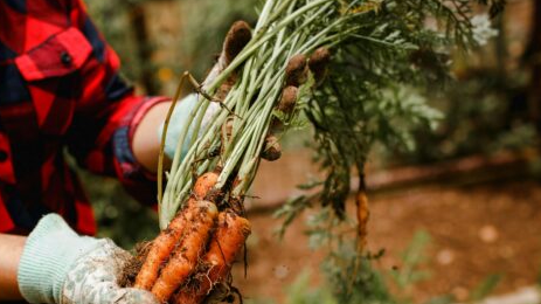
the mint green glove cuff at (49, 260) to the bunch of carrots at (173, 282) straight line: 4.7 inches
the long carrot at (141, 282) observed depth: 29.7 inches
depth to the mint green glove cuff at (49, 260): 28.9 inches
